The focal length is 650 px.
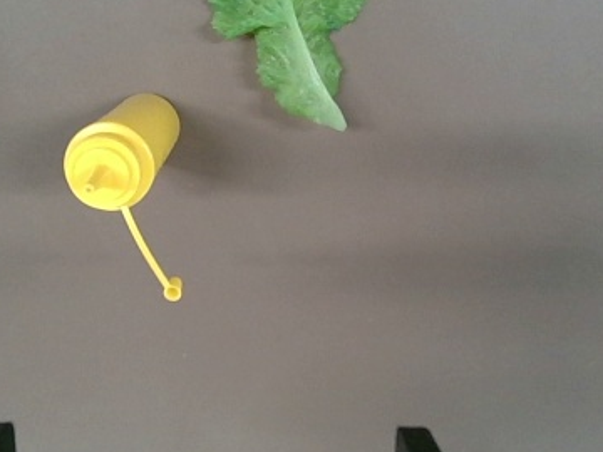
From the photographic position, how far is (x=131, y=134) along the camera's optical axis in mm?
333

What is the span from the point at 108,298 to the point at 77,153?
21.3 cm

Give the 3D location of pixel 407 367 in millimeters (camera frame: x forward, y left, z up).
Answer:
(543, -86, -116)

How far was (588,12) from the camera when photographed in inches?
18.03

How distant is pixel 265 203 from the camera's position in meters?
0.489

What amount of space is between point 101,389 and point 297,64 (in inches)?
12.26

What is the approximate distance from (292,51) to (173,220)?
0.514 feet

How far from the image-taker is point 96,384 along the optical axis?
531mm

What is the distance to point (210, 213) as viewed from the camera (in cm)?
48.9

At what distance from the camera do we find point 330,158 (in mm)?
481

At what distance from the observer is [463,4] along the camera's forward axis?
0.451 metres

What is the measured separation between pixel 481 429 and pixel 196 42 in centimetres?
39.5

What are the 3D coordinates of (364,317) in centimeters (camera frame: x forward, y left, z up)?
(52.5, -4.9, -7.2)

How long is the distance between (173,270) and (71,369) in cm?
12.5

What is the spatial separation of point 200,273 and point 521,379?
280mm

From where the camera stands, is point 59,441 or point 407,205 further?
point 59,441

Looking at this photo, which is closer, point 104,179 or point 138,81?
point 104,179

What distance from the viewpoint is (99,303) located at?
50.7 cm

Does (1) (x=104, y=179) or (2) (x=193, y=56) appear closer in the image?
(1) (x=104, y=179)

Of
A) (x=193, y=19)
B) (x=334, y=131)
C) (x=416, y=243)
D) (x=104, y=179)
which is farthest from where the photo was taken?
(x=416, y=243)

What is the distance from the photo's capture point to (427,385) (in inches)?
21.65

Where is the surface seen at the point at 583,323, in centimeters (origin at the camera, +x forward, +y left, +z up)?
(53.9, -22.6, -7.8)

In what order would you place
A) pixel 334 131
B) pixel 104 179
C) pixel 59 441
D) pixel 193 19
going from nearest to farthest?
1. pixel 104 179
2. pixel 193 19
3. pixel 334 131
4. pixel 59 441
